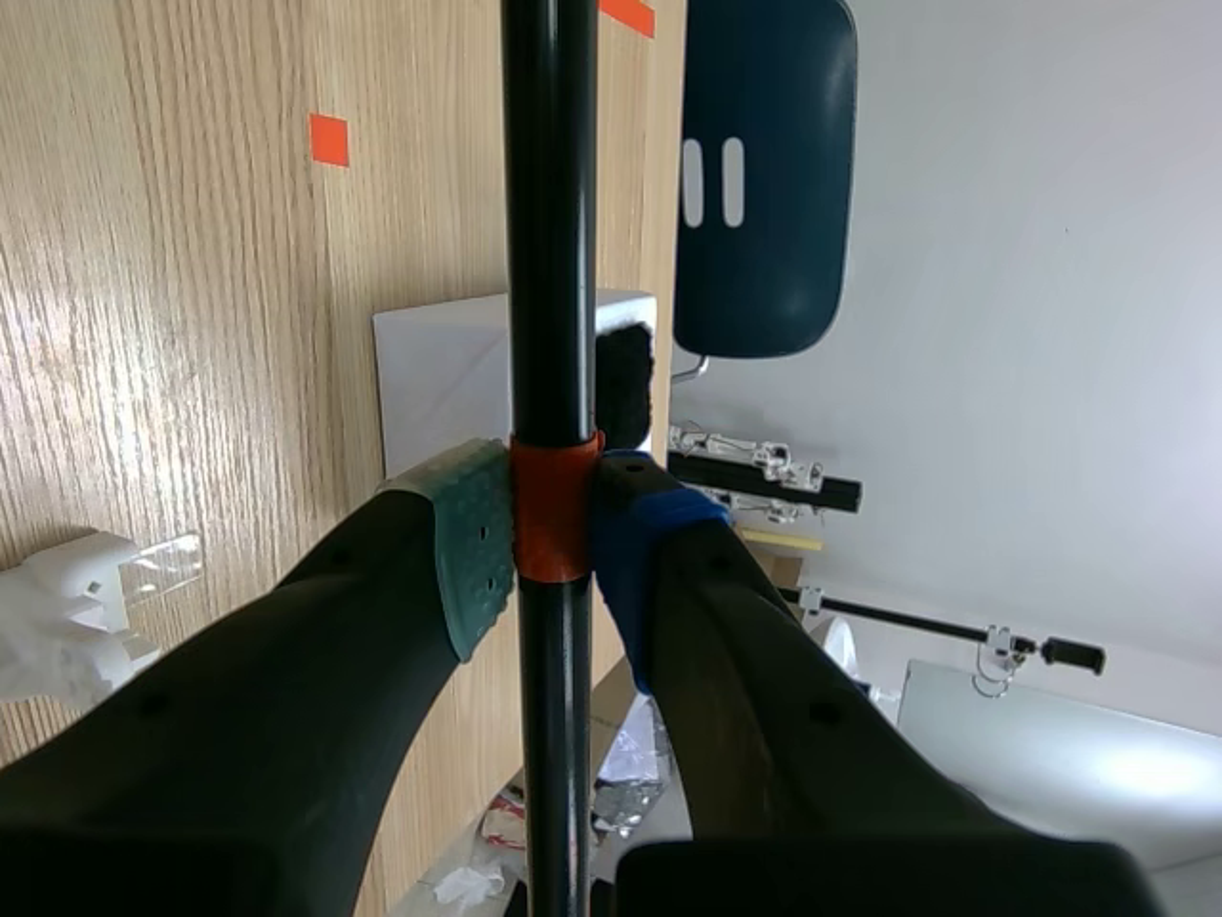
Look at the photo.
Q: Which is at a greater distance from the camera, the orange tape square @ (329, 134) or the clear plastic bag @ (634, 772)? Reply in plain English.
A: The clear plastic bag, it's more distant.
